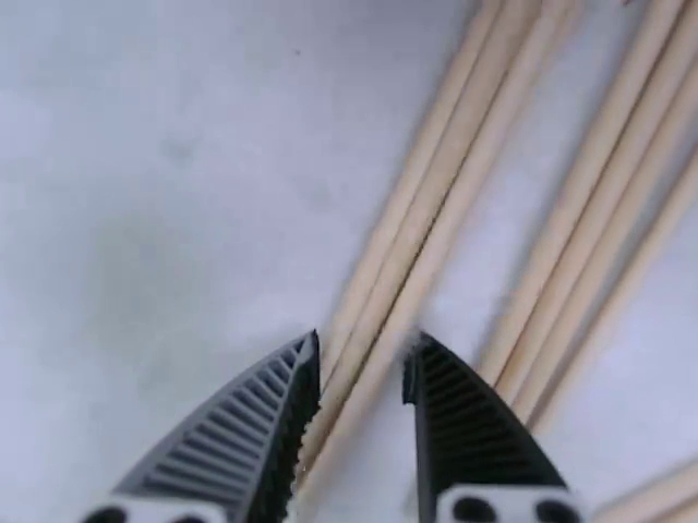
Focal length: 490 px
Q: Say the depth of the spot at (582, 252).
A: about 11.5 centimeters
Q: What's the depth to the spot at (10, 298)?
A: about 13.7 centimeters
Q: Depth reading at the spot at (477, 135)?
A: about 11.1 centimeters
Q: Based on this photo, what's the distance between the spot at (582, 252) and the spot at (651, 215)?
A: about 1.7 centimeters
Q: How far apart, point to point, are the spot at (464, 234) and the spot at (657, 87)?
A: about 5.0 centimeters
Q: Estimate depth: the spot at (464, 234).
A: about 11.9 centimeters
